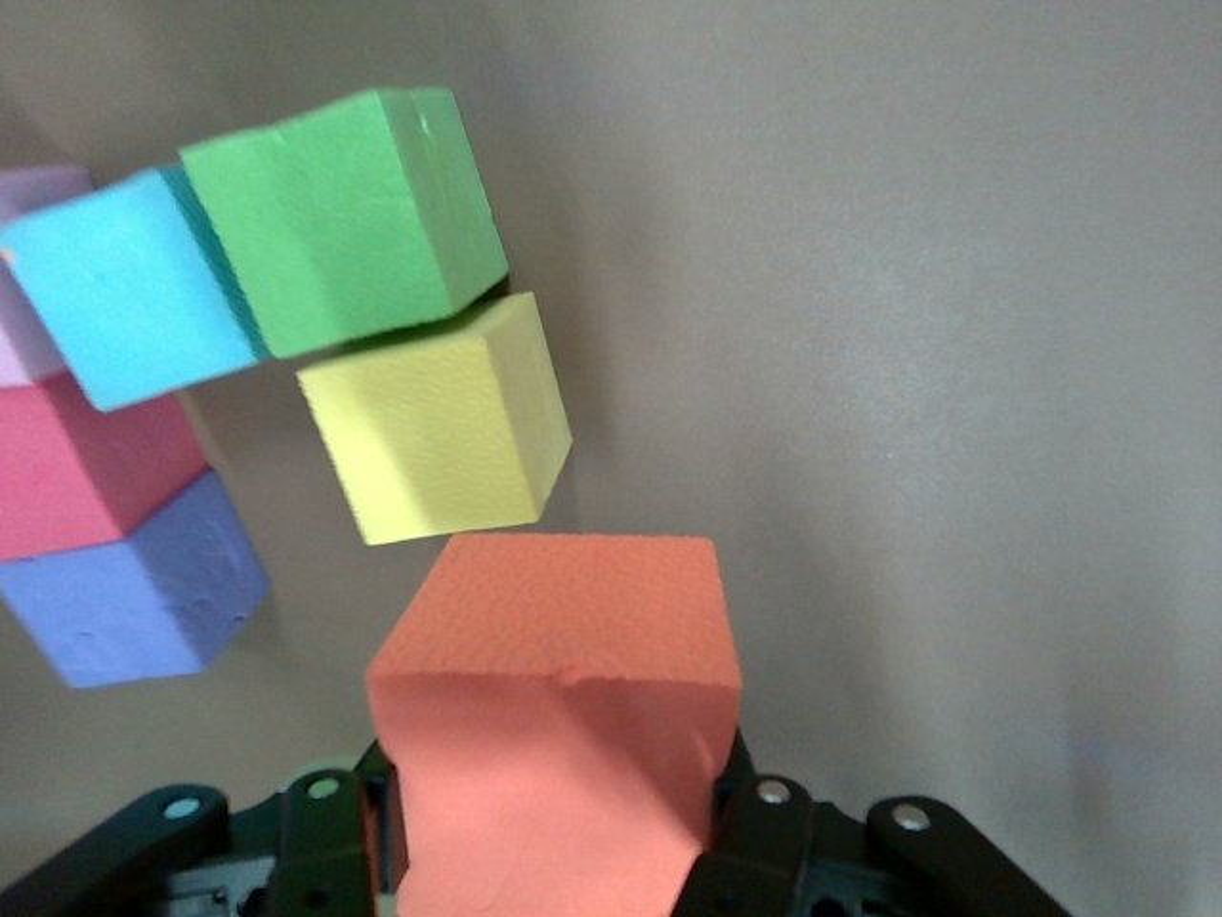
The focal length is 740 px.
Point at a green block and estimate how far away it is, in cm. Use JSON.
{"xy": [350, 211], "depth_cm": 19.8}
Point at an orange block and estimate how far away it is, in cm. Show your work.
Location: (558, 679)
Edge pixels: (377, 725), (736, 725)
Span in the image = 736 - 377 = 359 px
True span ≈ 5.7 cm
Depth = focal length * true span / span in the image = 740 * 5.7 / 359 = 11.7 cm
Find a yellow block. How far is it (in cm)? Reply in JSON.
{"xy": [440, 419], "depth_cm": 21.8}
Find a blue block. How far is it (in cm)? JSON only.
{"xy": [142, 606], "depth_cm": 27.3}
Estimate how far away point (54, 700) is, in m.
0.375
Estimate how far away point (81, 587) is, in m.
0.271
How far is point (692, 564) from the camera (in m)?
0.151
